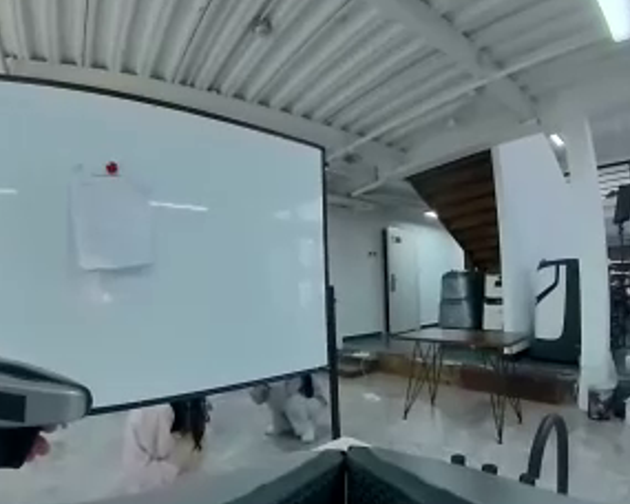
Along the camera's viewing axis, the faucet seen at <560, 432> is 0.55m out.
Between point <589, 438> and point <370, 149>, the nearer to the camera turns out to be point <589, 438>.
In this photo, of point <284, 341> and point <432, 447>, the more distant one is point <432, 447>.
